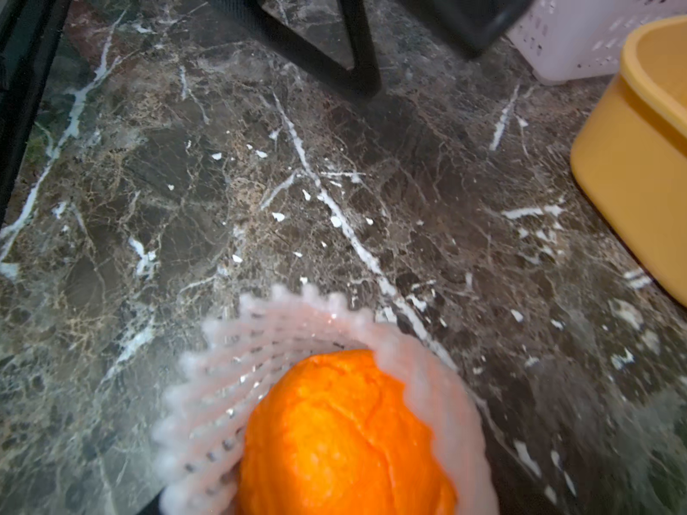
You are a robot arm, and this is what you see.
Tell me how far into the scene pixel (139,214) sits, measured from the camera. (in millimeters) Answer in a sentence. Relative to the camera, pixel (139,214) sits at a depth of 184 mm.
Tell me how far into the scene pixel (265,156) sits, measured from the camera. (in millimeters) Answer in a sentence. Relative to the camera, pixel (265,156) sits at a depth of 207 mm.
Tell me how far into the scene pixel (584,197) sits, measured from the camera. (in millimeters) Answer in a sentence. Relative to the camera, pixel (584,197) sits at a depth of 187 mm.
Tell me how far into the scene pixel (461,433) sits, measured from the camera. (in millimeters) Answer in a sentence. Relative to the camera, pixel (461,433) sits at a depth of 75 mm.
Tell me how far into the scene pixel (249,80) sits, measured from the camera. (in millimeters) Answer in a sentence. Relative to the camera, pixel (249,80) sits at a depth of 250 mm.
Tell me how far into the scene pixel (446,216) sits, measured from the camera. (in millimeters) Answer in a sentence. Relative to the camera, pixel (446,216) sits at a depth of 181 mm.
